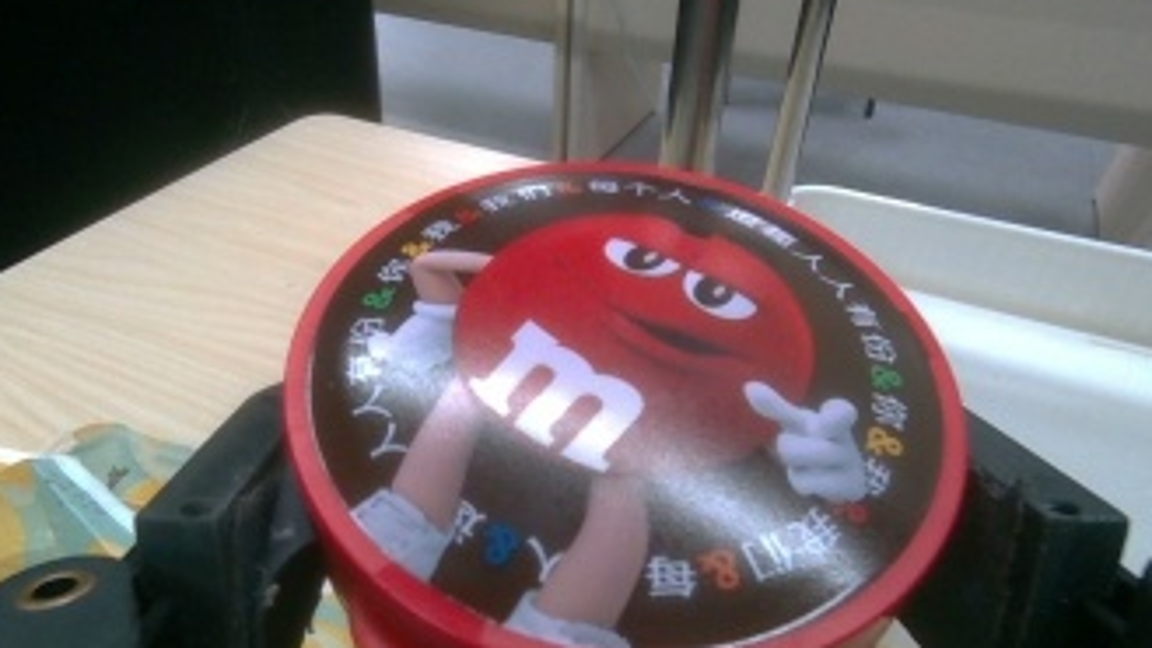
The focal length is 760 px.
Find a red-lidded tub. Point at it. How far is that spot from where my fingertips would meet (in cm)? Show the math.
Where the fingertips would meet: at (580, 412), depth ≈ 11.2 cm
Red-lidded tub: at (628, 418), depth ≈ 7.4 cm
Forward = object depth − fingertip depth = 7.4 − 11.2 = -3.8 cm
Right of the fingertips ≈ 0.2 cm
Down from the fingertips ≈ -0.2 cm
Distance = √(forward² + right² + down²) = √((-3.8)² + 0.2² + (-0.2)²) = 3.8 cm
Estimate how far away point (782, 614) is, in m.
0.062
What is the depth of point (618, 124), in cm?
182.3
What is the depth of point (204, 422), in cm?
33.4
